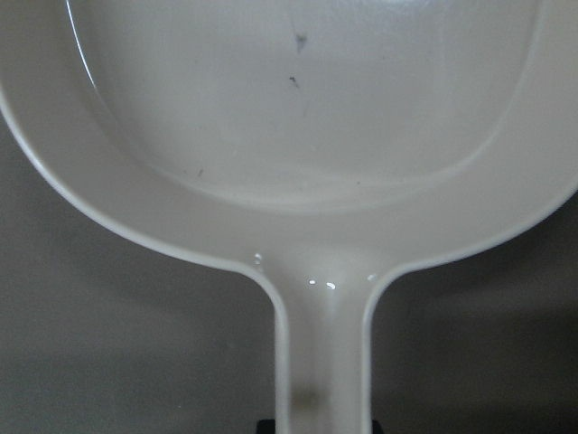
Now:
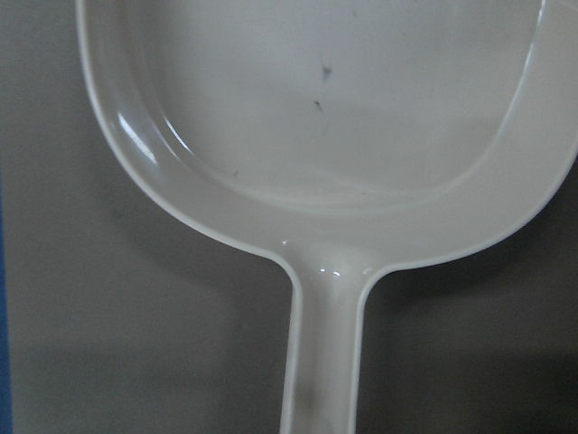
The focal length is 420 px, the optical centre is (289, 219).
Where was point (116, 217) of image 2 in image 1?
[68, 238]
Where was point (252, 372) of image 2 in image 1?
[245, 395]
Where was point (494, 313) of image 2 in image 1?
[508, 299]
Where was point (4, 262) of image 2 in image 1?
out of view
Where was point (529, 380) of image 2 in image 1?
[552, 367]
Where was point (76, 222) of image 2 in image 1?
[21, 250]
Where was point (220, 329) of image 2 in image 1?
[204, 352]
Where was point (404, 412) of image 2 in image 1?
[419, 419]
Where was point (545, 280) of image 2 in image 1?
[560, 257]
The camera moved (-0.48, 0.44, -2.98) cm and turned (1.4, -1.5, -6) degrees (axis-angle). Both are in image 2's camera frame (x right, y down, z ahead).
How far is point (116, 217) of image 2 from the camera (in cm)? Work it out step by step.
In image 1: (68, 238)
Lens distortion: small
Without the rotation = (68, 238) rotated by (-1.4, 1.5, 6) degrees = (80, 226)
Shift in x = 80 - 116 = -36 px
Pixels from centre = 80 - 289 = -209 px
Depth = (focal length * move right - pixels from centre * move ahead) / shift = (420 * (-0.48) - (-209) * (-2.98)) / (-36) = (-201.6 - 622.82) / (-36) = -824.42 / (-36) = 22.9 cm
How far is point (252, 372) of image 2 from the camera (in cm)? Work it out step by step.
In image 1: (245, 395)
Lens distortion: small
Without the rotation = (245, 395) rotated by (-1.4, 1.5, 6) degrees = (237, 402)
Shift in y = 402 - 372 = 30 px
Pixels from centre = 402 - 219 = 183 px
Depth = (focal length * move down - pixels from centre * move ahead) / shift = (420 * 0.44 - 183 * (-2.98)) / 30 = (184.8 - (-545.34)) / 30 = 730.14 / 30 = 24.3 cm
